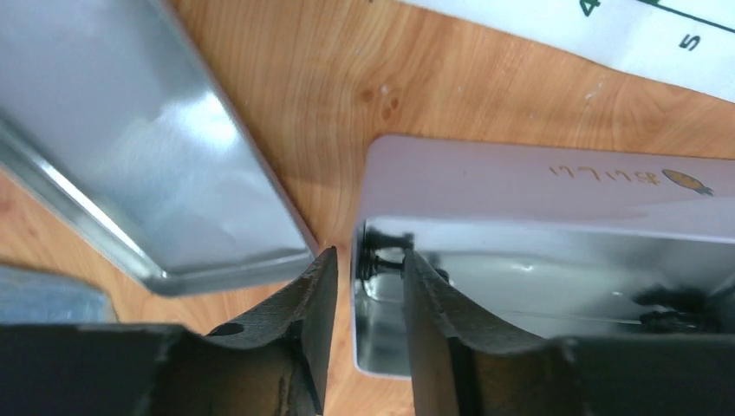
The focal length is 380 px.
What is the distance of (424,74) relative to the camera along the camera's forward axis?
0.139 m

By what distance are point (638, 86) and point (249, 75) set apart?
0.146 metres

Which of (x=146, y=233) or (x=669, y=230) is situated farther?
(x=146, y=233)

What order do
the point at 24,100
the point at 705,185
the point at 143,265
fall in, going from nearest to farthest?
the point at 705,185, the point at 24,100, the point at 143,265

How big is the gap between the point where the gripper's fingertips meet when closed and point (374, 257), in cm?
5.1

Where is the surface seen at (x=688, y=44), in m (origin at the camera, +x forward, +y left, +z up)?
(0.122, -0.104, 0.055)

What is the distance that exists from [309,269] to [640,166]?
0.431 feet

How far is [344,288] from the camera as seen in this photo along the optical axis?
230 mm

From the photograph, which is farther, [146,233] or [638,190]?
[146,233]

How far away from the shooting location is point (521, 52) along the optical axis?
5.16 inches

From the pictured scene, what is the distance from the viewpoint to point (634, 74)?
128mm

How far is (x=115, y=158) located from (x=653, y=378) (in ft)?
0.691

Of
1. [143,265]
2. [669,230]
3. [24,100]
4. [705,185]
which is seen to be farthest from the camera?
[143,265]

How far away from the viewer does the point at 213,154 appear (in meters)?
0.169

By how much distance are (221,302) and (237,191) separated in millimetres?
106

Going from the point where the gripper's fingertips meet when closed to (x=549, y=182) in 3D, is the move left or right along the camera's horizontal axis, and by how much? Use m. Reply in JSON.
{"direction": "right", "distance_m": 0.065}

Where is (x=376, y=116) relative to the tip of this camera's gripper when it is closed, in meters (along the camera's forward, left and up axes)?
(0.003, -0.002, 0.056)

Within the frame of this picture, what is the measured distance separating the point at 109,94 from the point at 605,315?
28.2 cm

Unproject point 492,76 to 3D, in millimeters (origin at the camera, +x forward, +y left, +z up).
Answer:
(138, -44, 50)

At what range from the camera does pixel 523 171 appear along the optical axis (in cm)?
13.9

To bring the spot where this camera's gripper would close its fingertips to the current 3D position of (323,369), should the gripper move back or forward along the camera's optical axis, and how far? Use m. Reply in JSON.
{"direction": "back", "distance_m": 0.035}

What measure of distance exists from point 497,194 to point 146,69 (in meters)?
0.141

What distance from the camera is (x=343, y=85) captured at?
14.5 cm

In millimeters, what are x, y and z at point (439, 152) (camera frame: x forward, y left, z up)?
(148, -26, 24)

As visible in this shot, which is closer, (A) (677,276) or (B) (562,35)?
(B) (562,35)

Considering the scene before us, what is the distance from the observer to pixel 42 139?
0.173m

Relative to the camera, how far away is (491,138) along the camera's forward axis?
0.154 m
